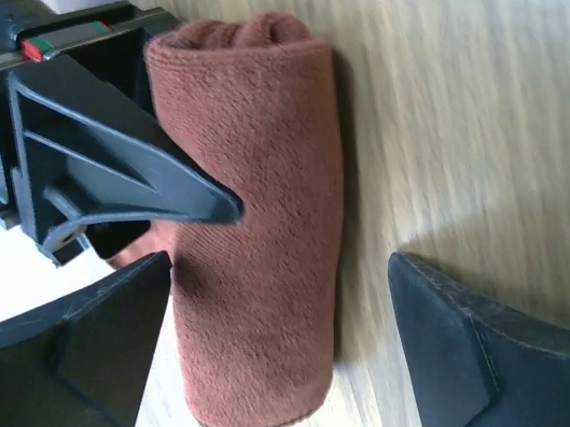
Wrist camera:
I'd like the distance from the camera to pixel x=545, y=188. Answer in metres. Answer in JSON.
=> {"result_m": 0.107}
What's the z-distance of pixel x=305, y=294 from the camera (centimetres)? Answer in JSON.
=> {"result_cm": 14.9}
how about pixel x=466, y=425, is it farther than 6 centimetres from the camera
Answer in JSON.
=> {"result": true}
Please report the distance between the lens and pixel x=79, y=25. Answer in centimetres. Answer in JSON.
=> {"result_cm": 16.5}
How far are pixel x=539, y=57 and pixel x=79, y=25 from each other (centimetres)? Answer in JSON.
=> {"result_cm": 16.0}
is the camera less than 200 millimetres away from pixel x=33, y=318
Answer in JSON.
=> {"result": true}
